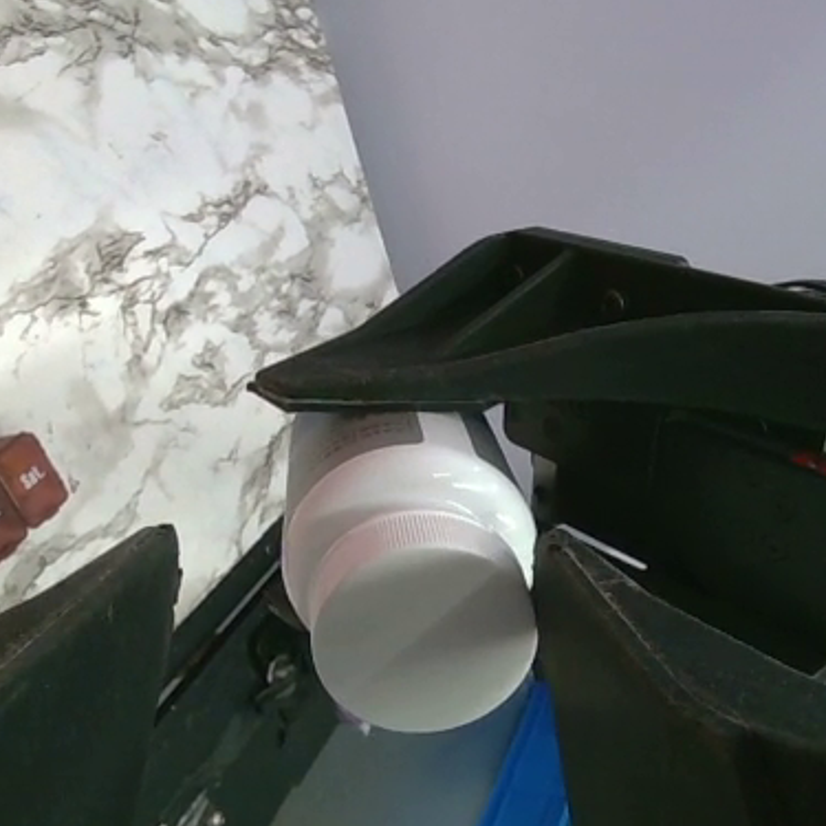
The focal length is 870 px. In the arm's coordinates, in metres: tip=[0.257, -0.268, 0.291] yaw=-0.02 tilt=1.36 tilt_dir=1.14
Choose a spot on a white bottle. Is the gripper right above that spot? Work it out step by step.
White bottle: at (410, 523)
Spot straight below the gripper: (352, 542)
Gap right in the image: about 0.001 m
Gap up in the image: about 0.002 m
Image right, in the arm's axes = (cos(yaw), sin(yaw)) = (cos(-0.02), sin(-0.02)) = (1.000, -0.020)
Image up, in the arm's axes = (-sin(yaw), cos(yaw)) = (0.020, 1.000)
Move = gap right * image right + gap up * image up = 0.001 * (1.000, -0.020) + 0.002 * (0.020, 1.000) = (0.001, 0.002) m
Goal = tip + move = (0.257, -0.268) + (0.001, 0.002) = (0.258, -0.266) m
Distance to move = sqrt(0.001^2 + 0.002^2) = 0.002 m
Lined up (within 0.02 m)? 0.002 < 0.02, so yes
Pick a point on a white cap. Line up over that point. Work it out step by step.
White cap: at (419, 615)
Spot straight below the gripper: (352, 542)
Gap right in the image: about 0.004 m
Gap up in the image: about -0.013 m
Image right, in the arm's axes = (cos(yaw), sin(yaw)) = (cos(-0.02), sin(-0.02)) = (1.000, -0.020)
Image up, in the arm's axes = (-sin(yaw), cos(yaw)) = (0.020, 1.000)
Move = gap right * image right + gap up * image up = 0.004 * (1.000, -0.020) + (-0.013) * (0.020, 1.000) = (0.004, -0.013) m
Goal = tip + move = (0.257, -0.268) + (0.004, -0.013) = (0.261, -0.281) m
Distance to move = sqrt(0.004^2 + (-0.013)^2) = 0.014 m
Lined up already (within 0.02 m)? 0.014 < 0.02, so yes
